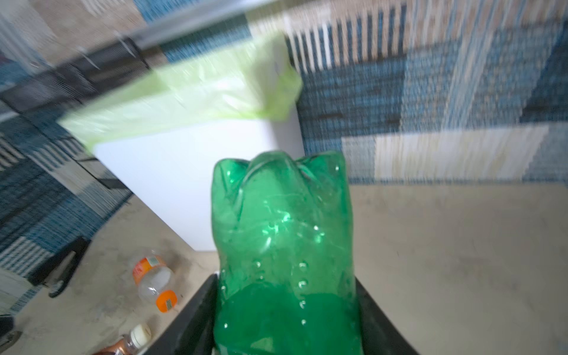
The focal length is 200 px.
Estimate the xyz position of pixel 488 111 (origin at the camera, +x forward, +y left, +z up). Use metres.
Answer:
(0.333, -0.346, 0.100)

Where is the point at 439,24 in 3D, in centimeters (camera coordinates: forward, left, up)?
(28.6, -22.6, 20.1)

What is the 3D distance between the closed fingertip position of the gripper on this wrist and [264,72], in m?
0.190

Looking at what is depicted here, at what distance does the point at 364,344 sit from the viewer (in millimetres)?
61

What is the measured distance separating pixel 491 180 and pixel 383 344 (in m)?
0.512

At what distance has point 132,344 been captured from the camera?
327 mm

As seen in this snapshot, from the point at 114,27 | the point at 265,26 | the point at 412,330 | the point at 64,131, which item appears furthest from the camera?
the point at 64,131

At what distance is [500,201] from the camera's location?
1.174ft

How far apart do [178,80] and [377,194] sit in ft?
1.558

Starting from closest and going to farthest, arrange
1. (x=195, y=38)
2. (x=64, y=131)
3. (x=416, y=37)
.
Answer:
(x=416, y=37) → (x=195, y=38) → (x=64, y=131)

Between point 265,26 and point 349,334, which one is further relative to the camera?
point 265,26

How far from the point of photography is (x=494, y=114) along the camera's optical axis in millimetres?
333

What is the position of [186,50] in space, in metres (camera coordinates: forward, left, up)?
(0.410, 0.194, 0.239)

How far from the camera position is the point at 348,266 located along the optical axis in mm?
71

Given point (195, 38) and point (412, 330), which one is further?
point (195, 38)

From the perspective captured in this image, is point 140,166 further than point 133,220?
No

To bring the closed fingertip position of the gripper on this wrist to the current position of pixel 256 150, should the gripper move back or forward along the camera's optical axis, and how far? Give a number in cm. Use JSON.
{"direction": "forward", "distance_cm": 14.3}

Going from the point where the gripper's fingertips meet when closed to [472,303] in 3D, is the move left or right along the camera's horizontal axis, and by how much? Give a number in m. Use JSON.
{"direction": "right", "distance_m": 0.261}

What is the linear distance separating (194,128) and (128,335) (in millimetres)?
354

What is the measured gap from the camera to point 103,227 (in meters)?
0.631

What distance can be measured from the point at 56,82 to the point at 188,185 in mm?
313

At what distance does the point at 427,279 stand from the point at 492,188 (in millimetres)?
231

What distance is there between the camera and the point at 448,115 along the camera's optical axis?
1.164ft

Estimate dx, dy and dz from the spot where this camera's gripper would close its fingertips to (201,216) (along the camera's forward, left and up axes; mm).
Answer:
(262, 140, -18)

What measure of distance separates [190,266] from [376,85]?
50.6cm

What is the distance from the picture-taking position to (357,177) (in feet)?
1.608

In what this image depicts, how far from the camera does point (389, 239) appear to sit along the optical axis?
1.190 ft
